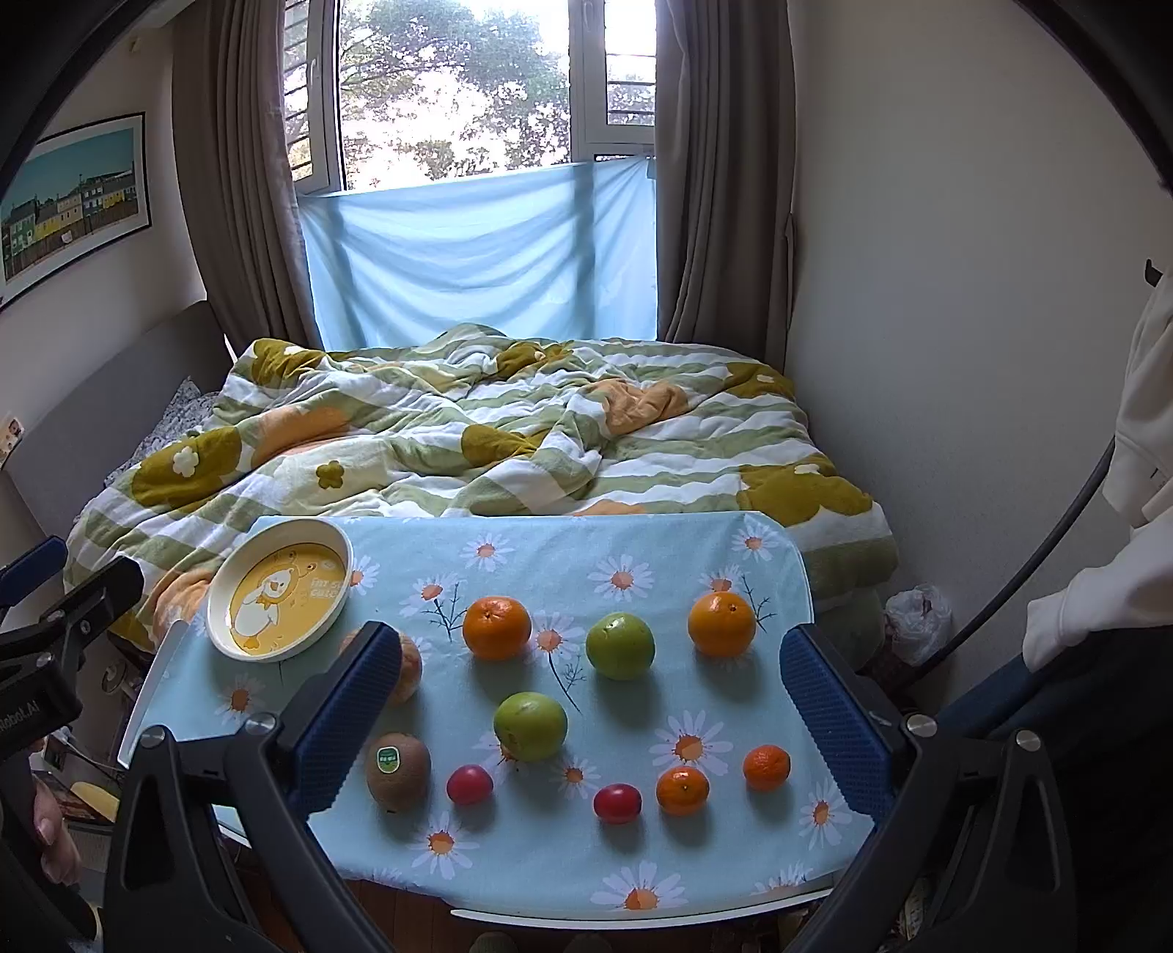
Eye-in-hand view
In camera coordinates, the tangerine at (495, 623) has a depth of 350 millimeters.
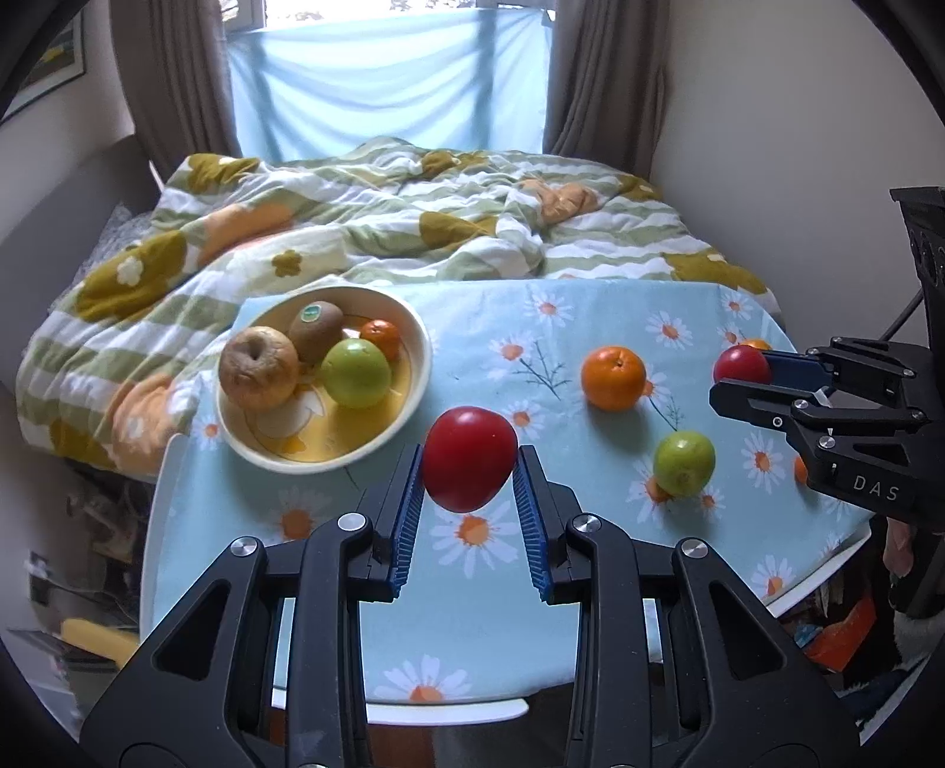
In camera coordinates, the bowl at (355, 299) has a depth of 349 millimeters.
